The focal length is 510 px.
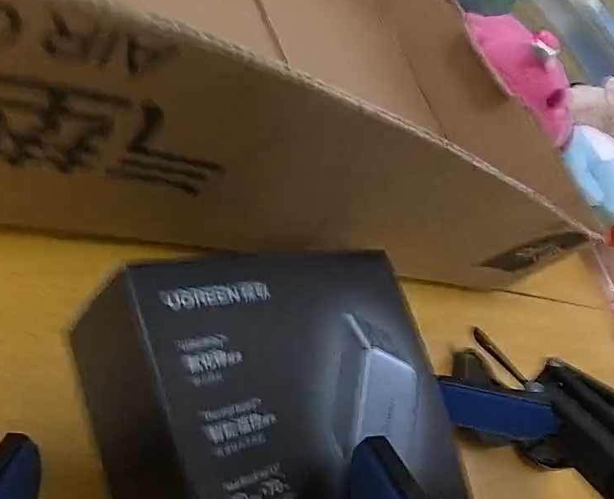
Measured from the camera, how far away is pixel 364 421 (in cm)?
13.3

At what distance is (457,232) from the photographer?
8.09 inches

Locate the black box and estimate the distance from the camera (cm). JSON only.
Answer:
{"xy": [275, 459], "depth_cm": 10.8}

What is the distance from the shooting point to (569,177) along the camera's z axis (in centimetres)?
32.0

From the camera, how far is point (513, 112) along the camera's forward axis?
0.35 meters

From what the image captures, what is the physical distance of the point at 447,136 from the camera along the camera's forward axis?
0.39 m

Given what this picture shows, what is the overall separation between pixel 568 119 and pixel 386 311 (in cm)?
46.2

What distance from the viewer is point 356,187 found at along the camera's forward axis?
6.00 inches

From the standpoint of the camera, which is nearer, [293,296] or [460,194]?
[293,296]

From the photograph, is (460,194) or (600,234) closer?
(460,194)

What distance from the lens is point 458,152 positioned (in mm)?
146

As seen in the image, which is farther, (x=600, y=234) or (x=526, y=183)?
(x=526, y=183)

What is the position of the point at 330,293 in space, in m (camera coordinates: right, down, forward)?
(0.007, 0.013, 0.146)

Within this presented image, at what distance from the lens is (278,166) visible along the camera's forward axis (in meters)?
0.13

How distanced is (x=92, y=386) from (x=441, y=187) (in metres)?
0.12

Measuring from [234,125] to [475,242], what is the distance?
0.480 ft

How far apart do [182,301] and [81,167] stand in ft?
0.13

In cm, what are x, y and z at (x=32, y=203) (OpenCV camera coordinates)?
(-7.0, -1.3, 11.8)

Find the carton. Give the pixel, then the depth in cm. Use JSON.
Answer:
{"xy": [25, 126], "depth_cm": 9.2}
